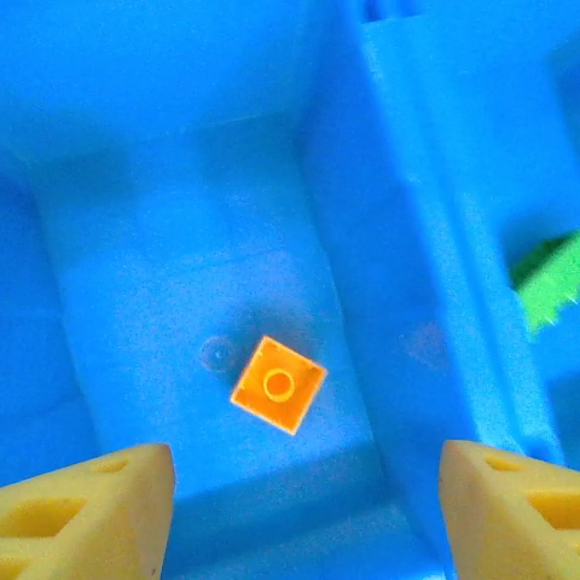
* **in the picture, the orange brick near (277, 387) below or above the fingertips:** Above
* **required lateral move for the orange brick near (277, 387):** Left
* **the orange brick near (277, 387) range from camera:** 21.1 centimetres
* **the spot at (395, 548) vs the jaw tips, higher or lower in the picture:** Lower
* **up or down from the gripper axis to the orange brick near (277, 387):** Down
